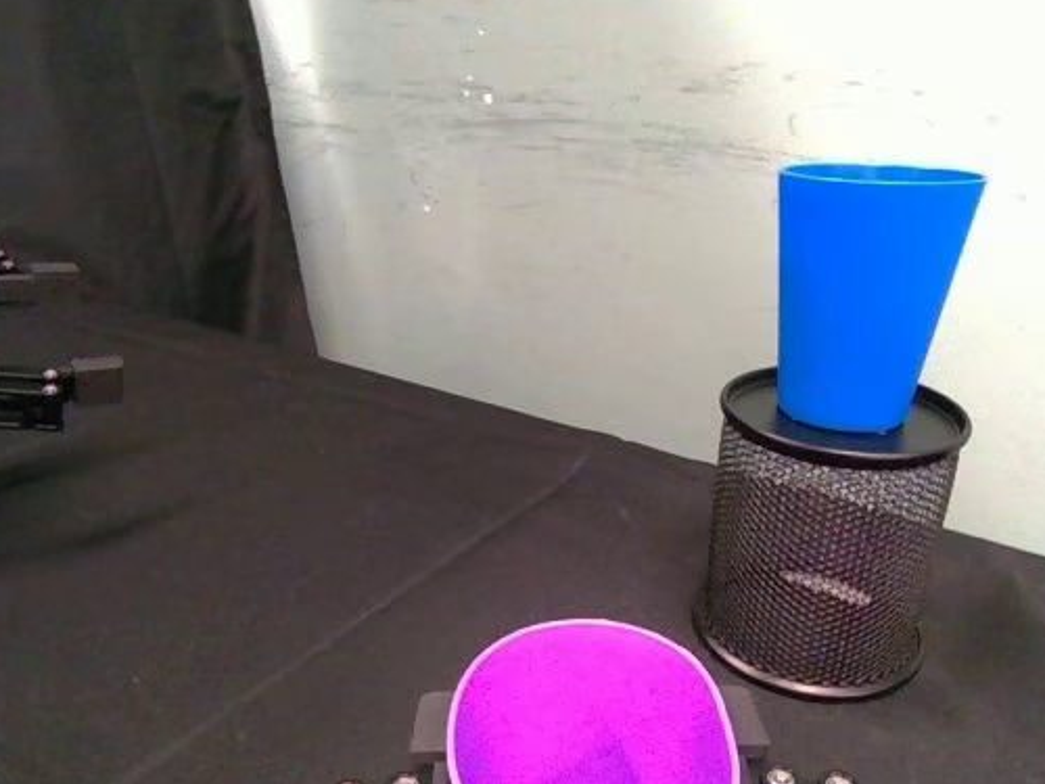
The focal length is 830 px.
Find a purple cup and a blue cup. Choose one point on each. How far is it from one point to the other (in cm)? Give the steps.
Purple cup: pixel (592, 755), depth: about 16.9 cm
Blue cup: pixel (870, 233), depth: about 24.5 cm
Offset across the image: about 15.7 cm
Depth offset = 24.5 - 16.9 = 7.6 cm
Total distance = sqrt(offset across the image^2 + depth offset^2) = sqrt(15.7^2 + 7.6^2) = 17.4 cm
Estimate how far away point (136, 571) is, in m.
0.368
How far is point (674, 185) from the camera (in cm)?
74.0
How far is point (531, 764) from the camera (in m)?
0.168
